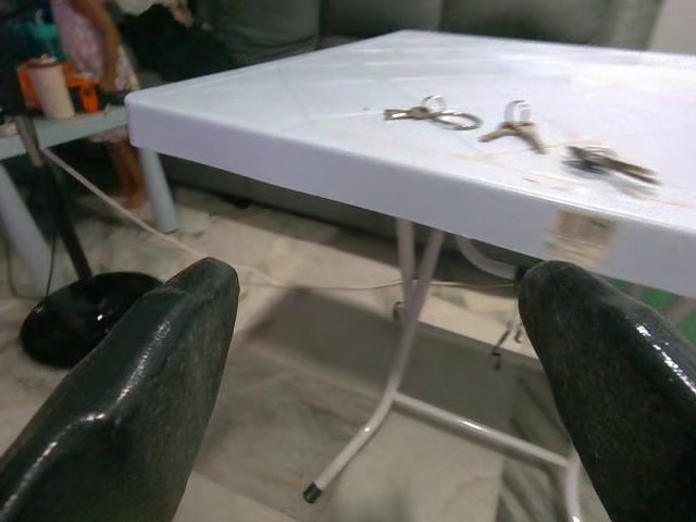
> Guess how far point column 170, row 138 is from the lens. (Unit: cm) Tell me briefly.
Point column 170, row 138 has a depth from the camera of 38.5 centimeters.
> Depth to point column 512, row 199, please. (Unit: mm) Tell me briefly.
Point column 512, row 199 is at a depth of 274 millimeters.
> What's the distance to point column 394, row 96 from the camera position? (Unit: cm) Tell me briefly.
The estimated depth of point column 394, row 96 from the camera is 44.9 centimeters.
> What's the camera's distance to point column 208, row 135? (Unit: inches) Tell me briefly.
The camera is separated from point column 208, row 135 by 14.5 inches.
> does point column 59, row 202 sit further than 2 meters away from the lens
no
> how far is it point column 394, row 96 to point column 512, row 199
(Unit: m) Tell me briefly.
Point column 394, row 96 and point column 512, row 199 are 0.222 meters apart.
